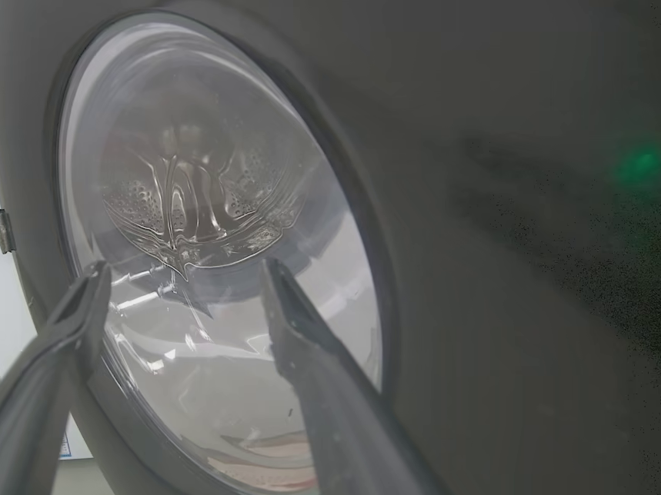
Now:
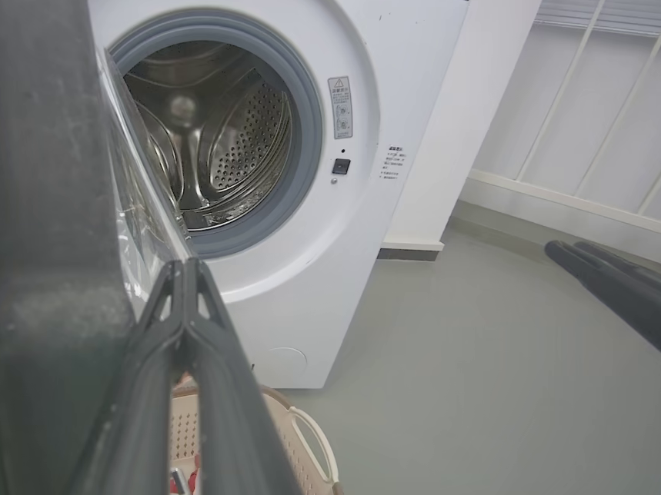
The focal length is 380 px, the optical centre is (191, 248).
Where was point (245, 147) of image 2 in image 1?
[259, 170]
